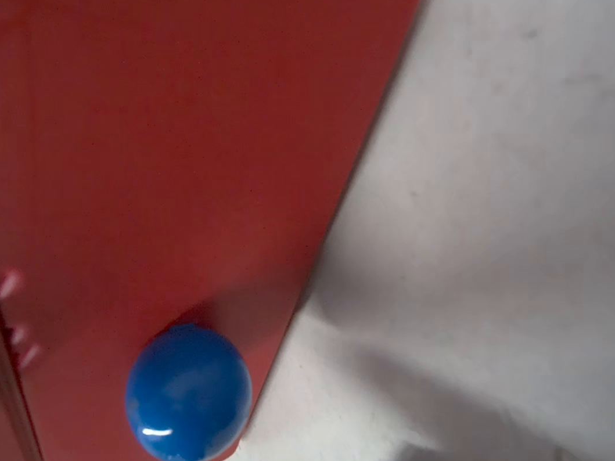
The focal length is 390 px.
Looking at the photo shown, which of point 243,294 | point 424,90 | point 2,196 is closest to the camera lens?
point 2,196

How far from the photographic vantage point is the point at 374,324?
97 millimetres

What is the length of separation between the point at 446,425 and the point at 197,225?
0.214 ft

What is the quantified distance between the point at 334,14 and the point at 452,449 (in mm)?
80

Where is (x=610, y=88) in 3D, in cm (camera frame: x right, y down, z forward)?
(3.9, -1.7, 5.5)

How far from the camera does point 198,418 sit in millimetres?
85

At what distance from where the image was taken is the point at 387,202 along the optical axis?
3.50 inches

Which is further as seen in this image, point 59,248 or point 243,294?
point 243,294

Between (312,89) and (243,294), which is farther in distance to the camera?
(243,294)

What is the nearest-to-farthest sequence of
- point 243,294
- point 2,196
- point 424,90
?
point 2,196
point 424,90
point 243,294

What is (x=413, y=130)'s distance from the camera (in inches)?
3.18

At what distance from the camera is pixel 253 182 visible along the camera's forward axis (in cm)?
7.9

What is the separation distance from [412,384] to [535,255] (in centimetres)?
4.0

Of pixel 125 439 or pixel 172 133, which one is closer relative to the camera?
pixel 172 133

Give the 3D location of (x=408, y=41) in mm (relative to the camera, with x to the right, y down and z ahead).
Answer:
(19, -33, 80)

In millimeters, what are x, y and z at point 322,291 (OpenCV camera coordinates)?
(4, 17, 114)

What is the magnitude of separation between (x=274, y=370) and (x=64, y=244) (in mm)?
95

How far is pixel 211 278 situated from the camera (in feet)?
0.295

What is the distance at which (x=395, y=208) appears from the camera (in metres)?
0.087

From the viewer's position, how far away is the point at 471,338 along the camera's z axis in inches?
2.92

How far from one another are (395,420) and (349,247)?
42 mm

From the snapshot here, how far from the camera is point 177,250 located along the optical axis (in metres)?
0.080

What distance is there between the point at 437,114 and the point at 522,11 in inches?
0.71
